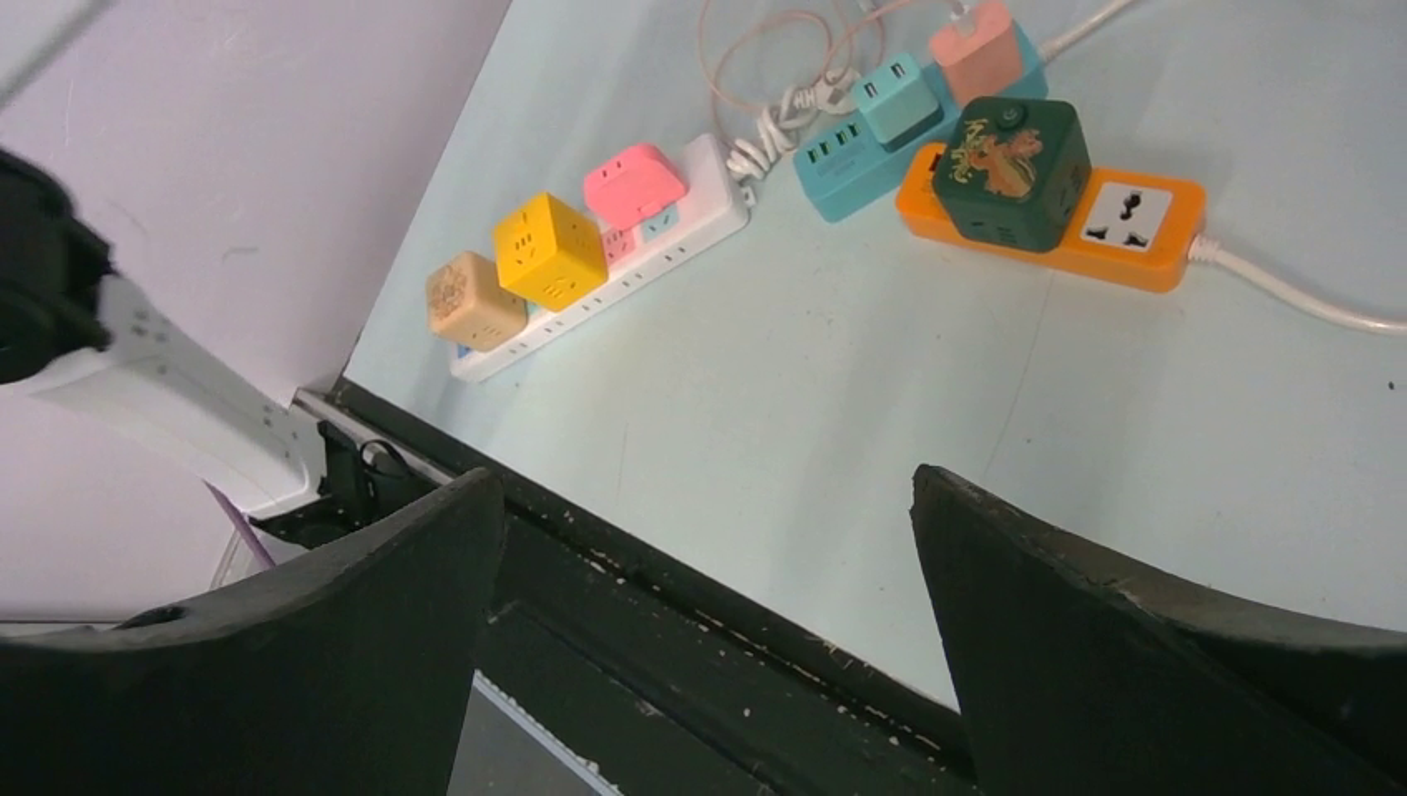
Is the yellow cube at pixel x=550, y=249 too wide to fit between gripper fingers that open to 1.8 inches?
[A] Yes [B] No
A
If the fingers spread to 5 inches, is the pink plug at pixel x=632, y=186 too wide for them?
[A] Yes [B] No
B
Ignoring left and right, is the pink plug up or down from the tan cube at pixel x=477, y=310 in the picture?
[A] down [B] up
B
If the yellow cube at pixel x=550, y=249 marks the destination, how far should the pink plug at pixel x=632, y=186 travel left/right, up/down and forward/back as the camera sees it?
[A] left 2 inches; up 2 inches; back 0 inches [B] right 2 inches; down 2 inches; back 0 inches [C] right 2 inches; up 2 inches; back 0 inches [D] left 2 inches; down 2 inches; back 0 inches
D
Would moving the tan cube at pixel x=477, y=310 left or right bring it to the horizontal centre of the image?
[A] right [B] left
A
